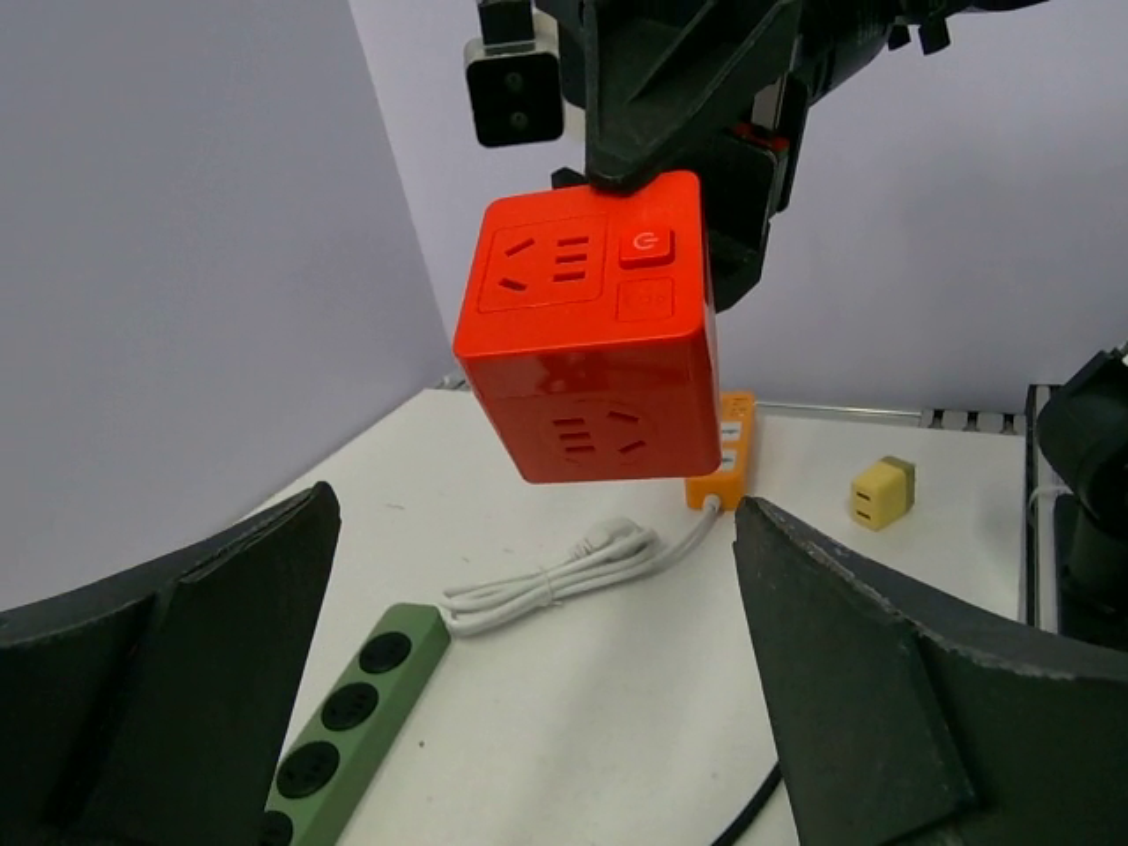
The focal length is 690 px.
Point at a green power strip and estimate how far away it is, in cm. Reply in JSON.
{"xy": [330, 765], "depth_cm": 39.8}
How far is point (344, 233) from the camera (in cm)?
81.8
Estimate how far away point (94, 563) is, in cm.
61.5
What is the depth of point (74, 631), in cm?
7.1
